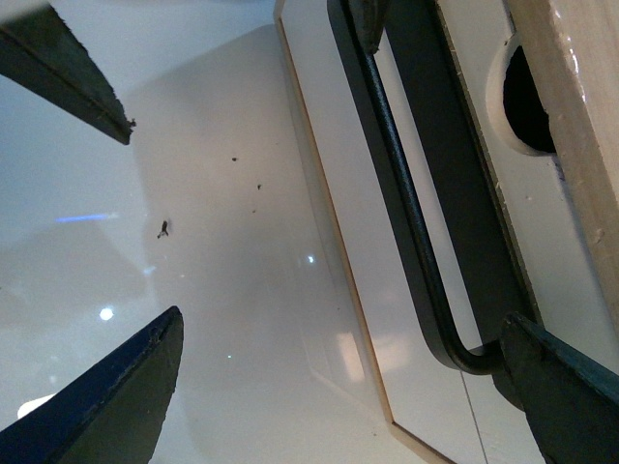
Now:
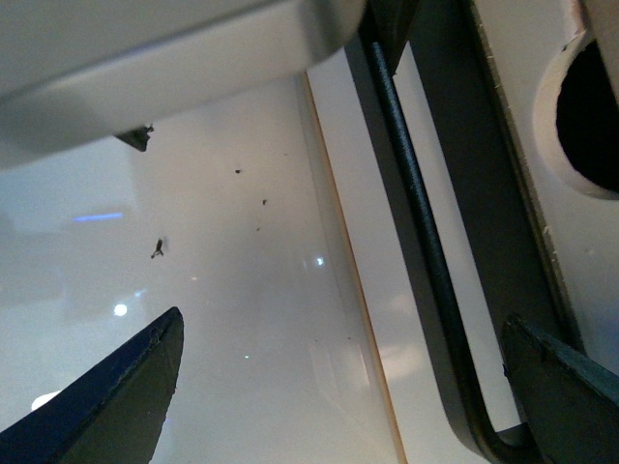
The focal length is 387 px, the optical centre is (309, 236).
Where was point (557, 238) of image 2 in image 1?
[505, 190]
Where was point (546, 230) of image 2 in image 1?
[498, 185]
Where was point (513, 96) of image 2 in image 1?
[469, 81]
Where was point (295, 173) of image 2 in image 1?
[290, 162]
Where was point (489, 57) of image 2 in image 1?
[452, 51]
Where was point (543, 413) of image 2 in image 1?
on the gripper
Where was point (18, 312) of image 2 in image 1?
[42, 288]
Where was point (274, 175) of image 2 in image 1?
[271, 164]
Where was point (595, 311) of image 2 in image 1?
[533, 244]
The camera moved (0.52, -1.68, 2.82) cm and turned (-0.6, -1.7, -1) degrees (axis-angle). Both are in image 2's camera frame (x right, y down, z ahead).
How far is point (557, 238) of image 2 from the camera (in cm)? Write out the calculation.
In image 1: (505, 190)
Lens distortion: small
Corrected for the turn = (505, 190) rotated by (0.6, 1.7, 1) degrees = (521, 189)
Disparity in y = 189 - 238 = -49 px
Pixels from centre = 189 - 236 = -47 px
Depth = (focal length * move down - pixels from centre * move ahead) / disparity = (387 * (-1.68) - (-47) * 2.82) / (-49) = (-650.16 - (-132.54)) / (-49) = -517.62 / (-49) = 10.6 cm
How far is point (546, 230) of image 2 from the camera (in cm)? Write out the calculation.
In image 1: (498, 185)
Lens distortion: small
Corrected for the turn = (498, 185) rotated by (0.6, 1.7, 1) degrees = (514, 184)
Disparity in y = 184 - 230 = -46 px
Pixels from centre = 184 - 236 = -52 px
Depth = (focal length * move down - pixels from centre * move ahead) / disparity = (387 * (-1.68) - (-52) * 2.82) / (-46) = (-650.16 - (-146.64)) / (-46) = -503.52 / (-46) = 10.9 cm
